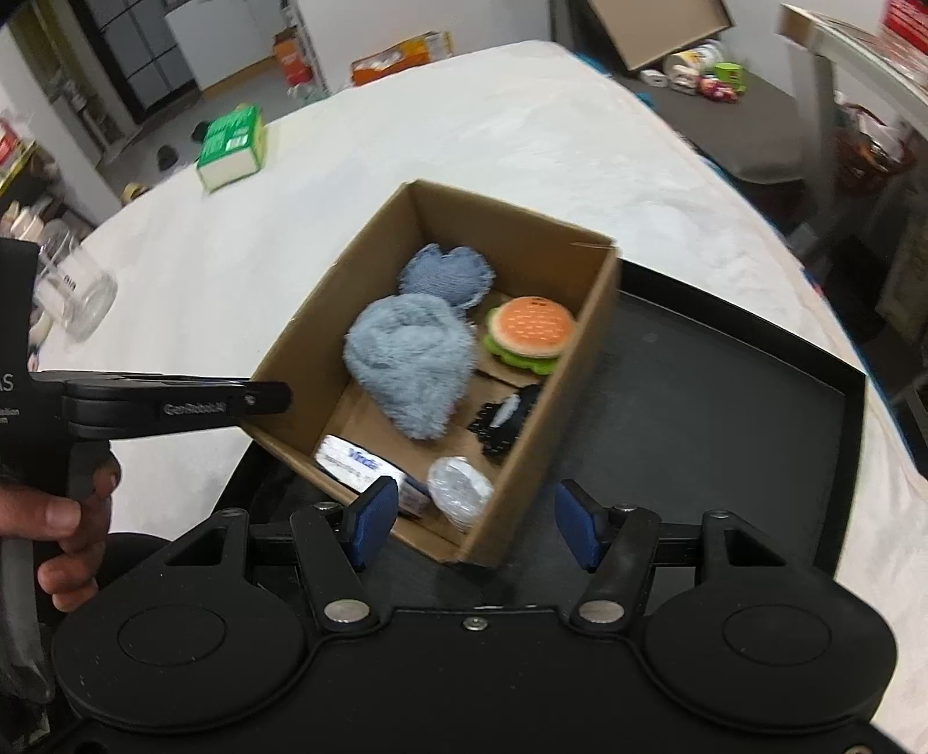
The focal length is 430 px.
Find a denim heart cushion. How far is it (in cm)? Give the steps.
Position in the image: (447, 276)
Edge pixels: (409, 261), (489, 291)
Apparent size = sqrt((489 - 409)^2 + (291 - 261)^2) = 85 px
Real size ≈ 6.2 cm
Distance from the camera = focal length * real size / apparent size = 430 * 6.2 / 85 = 31.4 cm
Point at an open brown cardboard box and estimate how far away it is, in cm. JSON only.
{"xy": [586, 325], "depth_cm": 21.6}
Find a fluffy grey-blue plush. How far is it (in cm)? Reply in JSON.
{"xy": [406, 366], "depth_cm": 24.1}
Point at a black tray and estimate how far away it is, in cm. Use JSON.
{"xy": [725, 418], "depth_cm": 27.4}
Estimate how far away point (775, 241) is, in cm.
32.5
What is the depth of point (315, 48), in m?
1.079
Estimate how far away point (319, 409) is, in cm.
28.4
